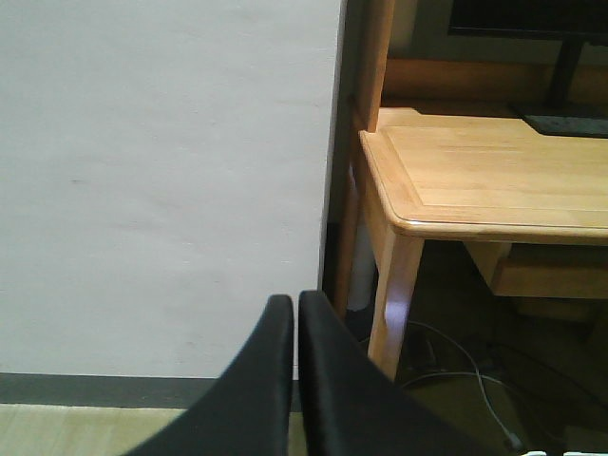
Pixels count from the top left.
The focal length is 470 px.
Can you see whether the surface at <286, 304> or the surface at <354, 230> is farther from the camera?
the surface at <354, 230>
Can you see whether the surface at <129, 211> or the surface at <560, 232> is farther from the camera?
the surface at <129, 211>
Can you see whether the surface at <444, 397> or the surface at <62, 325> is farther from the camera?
the surface at <444, 397>
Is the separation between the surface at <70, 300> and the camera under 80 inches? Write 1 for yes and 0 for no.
1
